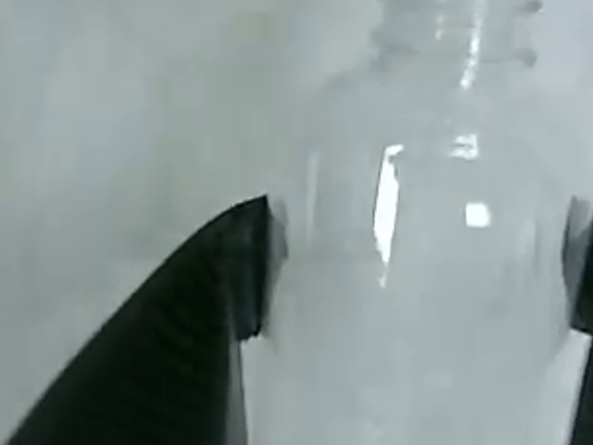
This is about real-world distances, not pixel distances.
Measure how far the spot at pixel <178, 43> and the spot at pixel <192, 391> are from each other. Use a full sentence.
The distance from the spot at pixel <178, 43> to the spot at pixel <192, 391> is 0.110 m.
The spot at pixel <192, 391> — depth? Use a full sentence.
The estimated depth of the spot at pixel <192, 391> from the camera is 0.101 m.
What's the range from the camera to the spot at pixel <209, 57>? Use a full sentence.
The spot at pixel <209, 57> is at a depth of 0.194 m.
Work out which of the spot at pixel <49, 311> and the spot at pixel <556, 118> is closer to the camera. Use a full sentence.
Of the spot at pixel <556, 118> and the spot at pixel <49, 311>, the one nearer the lens is the spot at pixel <556, 118>.
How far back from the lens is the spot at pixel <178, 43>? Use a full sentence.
Judging by eye, the spot at pixel <178, 43> is 0.194 m from the camera.
